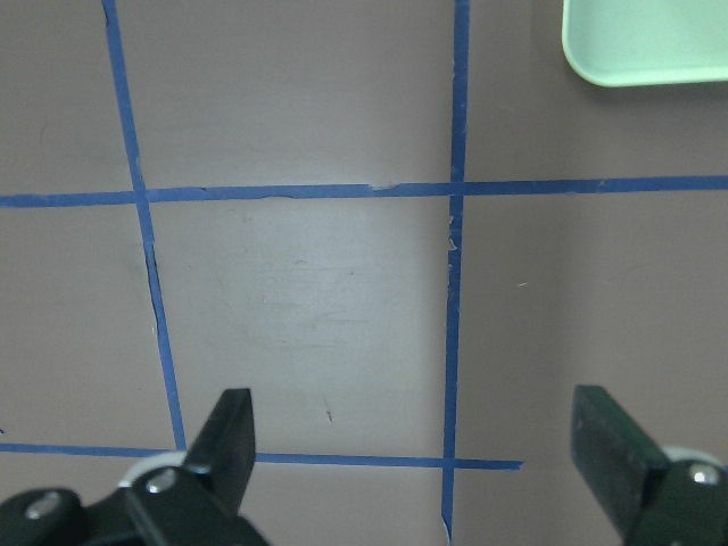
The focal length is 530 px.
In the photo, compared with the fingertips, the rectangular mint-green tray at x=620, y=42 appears higher.
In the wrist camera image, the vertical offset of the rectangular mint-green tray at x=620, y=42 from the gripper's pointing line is 0.144 meters up.
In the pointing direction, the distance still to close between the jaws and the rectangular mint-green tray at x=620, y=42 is 0.215 meters.
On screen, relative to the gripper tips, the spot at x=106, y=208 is higher.
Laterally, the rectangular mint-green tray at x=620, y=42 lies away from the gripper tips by 0.140 meters right.
